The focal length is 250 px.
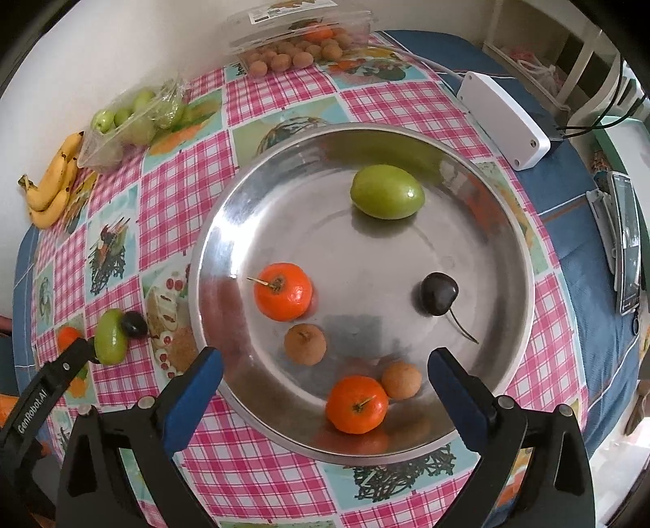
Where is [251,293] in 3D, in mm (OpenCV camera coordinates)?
(-53, 10, 178)

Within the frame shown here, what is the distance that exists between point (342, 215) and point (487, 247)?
115mm

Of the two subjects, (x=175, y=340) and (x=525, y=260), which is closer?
(x=525, y=260)

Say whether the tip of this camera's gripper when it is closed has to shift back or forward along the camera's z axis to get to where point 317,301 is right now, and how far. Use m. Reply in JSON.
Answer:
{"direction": "forward", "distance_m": 0.045}

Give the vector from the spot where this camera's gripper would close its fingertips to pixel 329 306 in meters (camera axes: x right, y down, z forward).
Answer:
(0.003, -0.018, 0.043)

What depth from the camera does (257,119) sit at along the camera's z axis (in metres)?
0.217

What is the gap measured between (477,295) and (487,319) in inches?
0.77

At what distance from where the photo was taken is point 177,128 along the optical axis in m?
0.238

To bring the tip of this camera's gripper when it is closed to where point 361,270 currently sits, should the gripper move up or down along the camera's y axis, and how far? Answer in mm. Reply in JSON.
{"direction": "up", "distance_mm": 43}

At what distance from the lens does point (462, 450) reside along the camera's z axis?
5.36 inches

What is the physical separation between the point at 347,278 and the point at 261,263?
65 millimetres

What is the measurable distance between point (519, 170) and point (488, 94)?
8.6 centimetres

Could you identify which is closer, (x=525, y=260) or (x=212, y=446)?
(x=525, y=260)

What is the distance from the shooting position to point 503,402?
0.193ft

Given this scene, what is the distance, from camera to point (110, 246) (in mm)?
212

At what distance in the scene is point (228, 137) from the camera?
0.710 feet

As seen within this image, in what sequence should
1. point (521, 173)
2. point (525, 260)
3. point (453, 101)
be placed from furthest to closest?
point (453, 101)
point (521, 173)
point (525, 260)

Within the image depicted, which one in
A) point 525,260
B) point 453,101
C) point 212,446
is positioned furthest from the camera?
point 453,101

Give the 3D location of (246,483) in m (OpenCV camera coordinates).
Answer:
(-0.063, 0.168, 0.146)

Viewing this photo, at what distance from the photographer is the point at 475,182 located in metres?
0.151

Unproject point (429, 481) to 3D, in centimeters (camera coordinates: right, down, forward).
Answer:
(8.2, 15.6, 13.2)

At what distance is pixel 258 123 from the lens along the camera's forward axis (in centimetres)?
21.5

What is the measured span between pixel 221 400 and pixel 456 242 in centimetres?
21.8

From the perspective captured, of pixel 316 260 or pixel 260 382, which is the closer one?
pixel 260 382

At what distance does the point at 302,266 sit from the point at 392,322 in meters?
0.075

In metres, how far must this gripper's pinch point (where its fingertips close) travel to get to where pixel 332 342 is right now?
0.038

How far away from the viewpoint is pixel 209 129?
0.731ft
